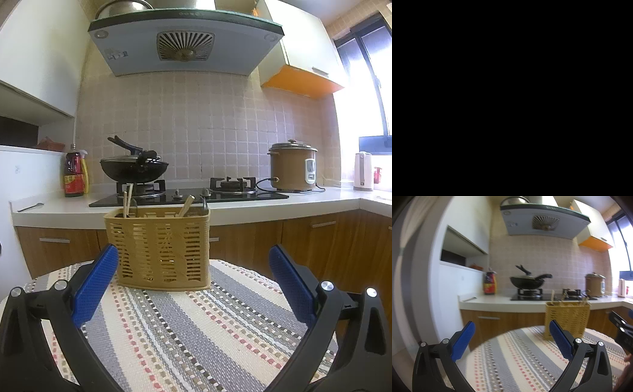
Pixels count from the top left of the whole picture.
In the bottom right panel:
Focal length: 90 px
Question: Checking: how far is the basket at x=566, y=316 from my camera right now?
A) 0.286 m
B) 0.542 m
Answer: A) 0.286 m

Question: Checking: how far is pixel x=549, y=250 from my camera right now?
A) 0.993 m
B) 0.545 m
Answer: A) 0.993 m

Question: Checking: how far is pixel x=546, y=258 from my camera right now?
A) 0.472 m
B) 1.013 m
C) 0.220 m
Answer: B) 1.013 m

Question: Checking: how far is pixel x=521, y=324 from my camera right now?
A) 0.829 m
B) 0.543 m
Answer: B) 0.543 m

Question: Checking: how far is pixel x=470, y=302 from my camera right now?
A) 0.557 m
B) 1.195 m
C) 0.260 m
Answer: A) 0.557 m

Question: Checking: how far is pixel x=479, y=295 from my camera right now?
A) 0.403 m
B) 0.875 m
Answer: B) 0.875 m

